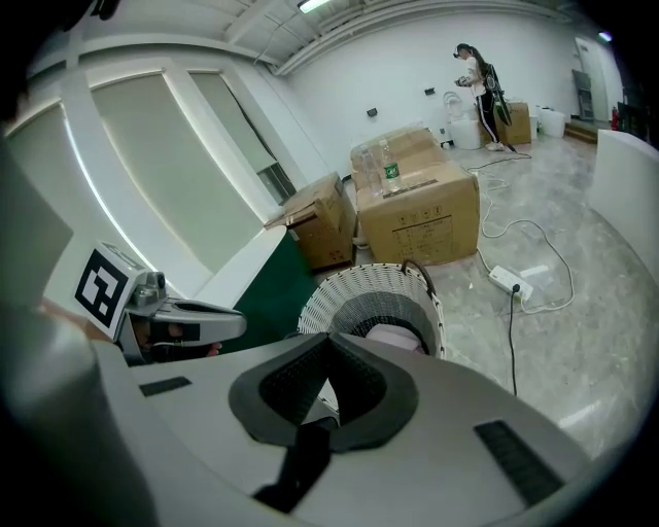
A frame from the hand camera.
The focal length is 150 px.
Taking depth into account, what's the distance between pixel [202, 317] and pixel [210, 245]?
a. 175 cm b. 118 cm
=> b.
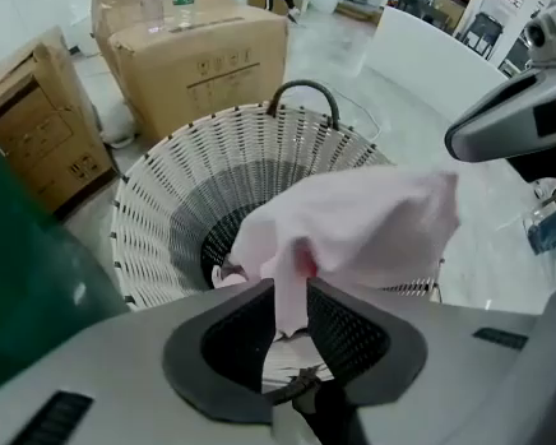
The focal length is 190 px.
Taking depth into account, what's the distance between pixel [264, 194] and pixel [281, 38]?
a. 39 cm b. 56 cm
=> b.
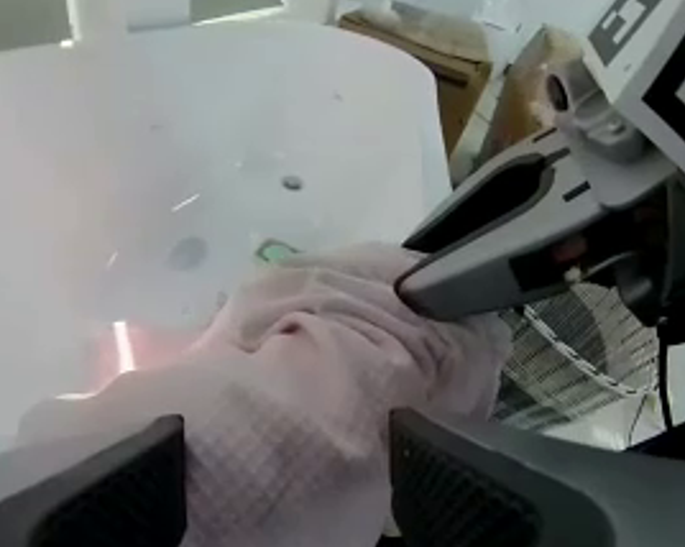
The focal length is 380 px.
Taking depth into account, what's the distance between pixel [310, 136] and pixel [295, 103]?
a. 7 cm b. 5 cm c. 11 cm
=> c.
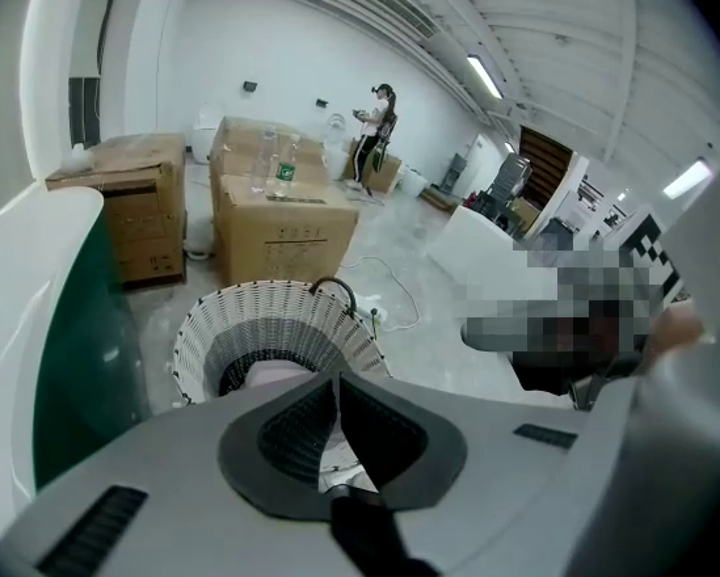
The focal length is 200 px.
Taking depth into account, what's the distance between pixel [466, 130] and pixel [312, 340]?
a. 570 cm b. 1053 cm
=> a.
